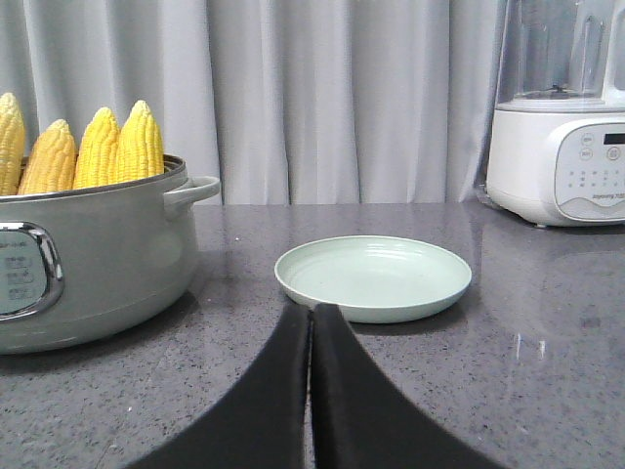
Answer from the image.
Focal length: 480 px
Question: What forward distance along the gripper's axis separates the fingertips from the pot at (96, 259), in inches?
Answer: 9.4in in the pointing direction.

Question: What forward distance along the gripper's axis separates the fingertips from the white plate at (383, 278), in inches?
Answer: 14.2in in the pointing direction.

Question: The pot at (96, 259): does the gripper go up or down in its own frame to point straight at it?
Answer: Move the gripper down.

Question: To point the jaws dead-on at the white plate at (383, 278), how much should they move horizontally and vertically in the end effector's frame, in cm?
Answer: Go 7.9cm to the right and 17.5cm down.

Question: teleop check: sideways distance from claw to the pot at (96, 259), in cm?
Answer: 16.4cm to the left, approximately.

